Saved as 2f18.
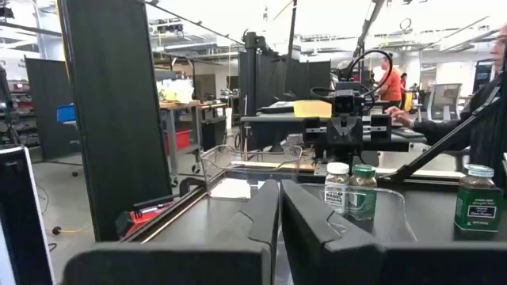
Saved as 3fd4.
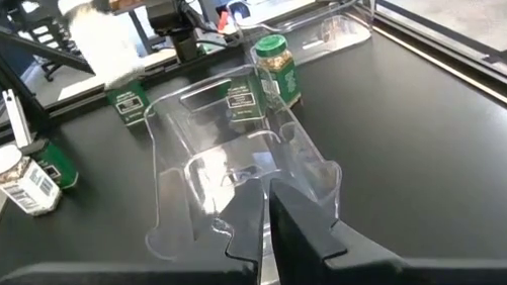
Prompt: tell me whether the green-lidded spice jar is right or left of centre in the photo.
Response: left

